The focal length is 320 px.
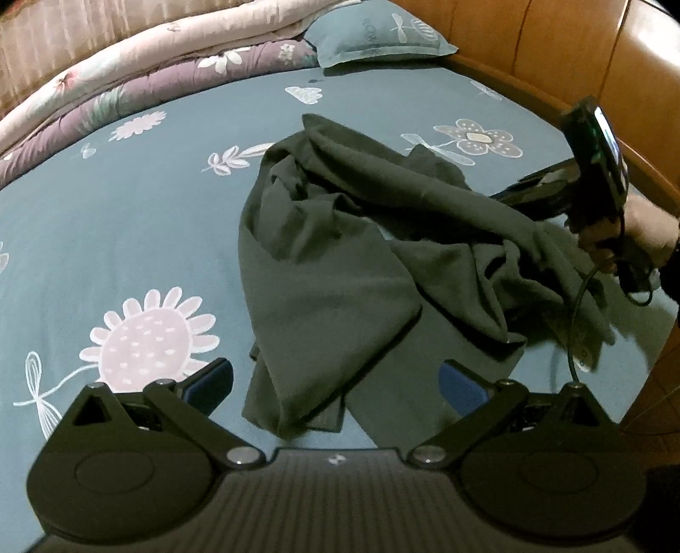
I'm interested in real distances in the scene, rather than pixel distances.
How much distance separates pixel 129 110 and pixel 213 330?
0.742 m

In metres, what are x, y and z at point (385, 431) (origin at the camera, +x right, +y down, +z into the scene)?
(0.033, 0.097, 0.197)

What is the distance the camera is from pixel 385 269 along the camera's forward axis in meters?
0.263

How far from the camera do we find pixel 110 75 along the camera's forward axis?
51.0 centimetres

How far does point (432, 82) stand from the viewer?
2.120 ft

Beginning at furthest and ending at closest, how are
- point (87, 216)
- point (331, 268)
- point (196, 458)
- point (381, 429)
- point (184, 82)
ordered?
point (184, 82) > point (87, 216) > point (331, 268) > point (381, 429) > point (196, 458)

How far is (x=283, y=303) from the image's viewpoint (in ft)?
0.731

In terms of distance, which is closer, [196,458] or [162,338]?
[196,458]

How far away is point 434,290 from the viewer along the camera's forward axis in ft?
0.819

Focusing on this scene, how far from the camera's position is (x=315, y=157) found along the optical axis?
0.989ft

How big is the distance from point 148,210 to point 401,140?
37.7 centimetres

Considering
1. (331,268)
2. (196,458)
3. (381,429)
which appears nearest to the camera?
(196,458)

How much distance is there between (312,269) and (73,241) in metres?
0.346

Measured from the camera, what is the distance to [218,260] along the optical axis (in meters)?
0.296

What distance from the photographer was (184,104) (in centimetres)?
59.5

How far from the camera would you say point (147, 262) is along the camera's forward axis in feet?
0.970

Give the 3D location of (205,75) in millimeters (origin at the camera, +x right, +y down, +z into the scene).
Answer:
(-339, -546, 631)

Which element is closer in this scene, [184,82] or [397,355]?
[397,355]

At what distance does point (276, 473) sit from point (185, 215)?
35.4cm

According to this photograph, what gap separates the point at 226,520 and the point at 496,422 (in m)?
0.066

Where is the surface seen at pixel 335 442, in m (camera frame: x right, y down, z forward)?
(-0.001, 0.104, 0.197)

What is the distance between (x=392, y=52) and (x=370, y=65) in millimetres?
74

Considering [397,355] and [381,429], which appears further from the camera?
[397,355]
